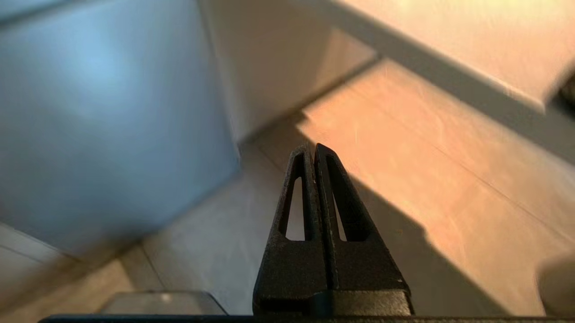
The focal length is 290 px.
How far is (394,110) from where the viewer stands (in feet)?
4.890

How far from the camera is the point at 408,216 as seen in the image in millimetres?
1141

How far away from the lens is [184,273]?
1.031 m

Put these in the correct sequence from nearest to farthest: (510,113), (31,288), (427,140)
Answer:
(510,113) → (31,288) → (427,140)

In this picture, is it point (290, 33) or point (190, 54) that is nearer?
point (190, 54)

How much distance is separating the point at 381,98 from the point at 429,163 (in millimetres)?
450

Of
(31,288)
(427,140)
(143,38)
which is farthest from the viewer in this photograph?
(427,140)

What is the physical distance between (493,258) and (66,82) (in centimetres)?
136.8

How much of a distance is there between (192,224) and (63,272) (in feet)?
1.458

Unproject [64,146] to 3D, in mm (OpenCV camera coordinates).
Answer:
(-496, -35, 647)

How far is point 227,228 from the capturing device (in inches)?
44.46

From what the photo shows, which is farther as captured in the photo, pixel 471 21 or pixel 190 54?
pixel 190 54

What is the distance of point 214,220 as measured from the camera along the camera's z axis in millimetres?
1152

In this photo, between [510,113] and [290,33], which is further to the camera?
[290,33]

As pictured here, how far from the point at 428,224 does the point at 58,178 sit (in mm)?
1186

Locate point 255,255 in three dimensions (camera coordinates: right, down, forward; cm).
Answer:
(-11.7, 34.0, 106.4)

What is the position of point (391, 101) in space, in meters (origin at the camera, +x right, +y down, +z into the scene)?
(0.549, -0.317, 1.527)

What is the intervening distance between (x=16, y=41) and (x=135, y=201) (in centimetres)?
51.7

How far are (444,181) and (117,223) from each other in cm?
124.5

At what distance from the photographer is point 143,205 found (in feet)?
3.054

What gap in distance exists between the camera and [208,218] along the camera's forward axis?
3.790 feet

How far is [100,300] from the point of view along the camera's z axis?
980 mm

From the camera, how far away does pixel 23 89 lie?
537 millimetres
